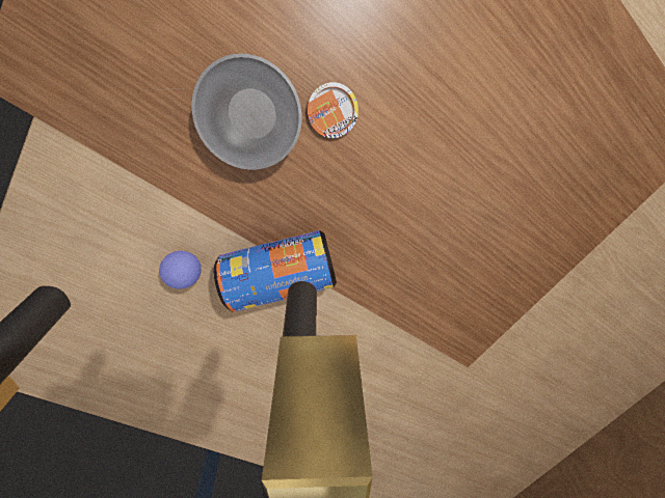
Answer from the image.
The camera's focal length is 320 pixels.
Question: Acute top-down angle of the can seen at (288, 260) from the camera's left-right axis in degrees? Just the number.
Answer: 12

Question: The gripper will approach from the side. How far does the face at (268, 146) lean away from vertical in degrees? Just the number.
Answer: 47

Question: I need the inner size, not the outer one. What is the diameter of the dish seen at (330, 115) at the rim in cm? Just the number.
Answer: 4

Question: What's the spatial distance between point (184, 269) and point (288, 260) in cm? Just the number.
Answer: 11

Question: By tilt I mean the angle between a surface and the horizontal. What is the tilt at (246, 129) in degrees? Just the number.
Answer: 0

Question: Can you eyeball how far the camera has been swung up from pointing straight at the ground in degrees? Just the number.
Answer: 25

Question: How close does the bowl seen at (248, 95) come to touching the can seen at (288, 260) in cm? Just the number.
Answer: 8

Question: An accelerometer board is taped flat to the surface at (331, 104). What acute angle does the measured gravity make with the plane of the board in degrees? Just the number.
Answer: 90

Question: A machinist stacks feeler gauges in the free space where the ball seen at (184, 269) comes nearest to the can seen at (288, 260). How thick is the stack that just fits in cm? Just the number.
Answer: 2

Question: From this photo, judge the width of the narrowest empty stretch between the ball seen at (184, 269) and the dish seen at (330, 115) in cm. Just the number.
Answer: 19

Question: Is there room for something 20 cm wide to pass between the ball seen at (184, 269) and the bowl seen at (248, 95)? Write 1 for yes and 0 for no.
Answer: 0

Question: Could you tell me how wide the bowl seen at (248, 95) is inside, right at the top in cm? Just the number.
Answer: 9

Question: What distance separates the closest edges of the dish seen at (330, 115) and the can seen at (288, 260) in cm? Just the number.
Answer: 10

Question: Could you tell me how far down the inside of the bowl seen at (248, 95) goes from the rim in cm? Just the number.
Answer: 4

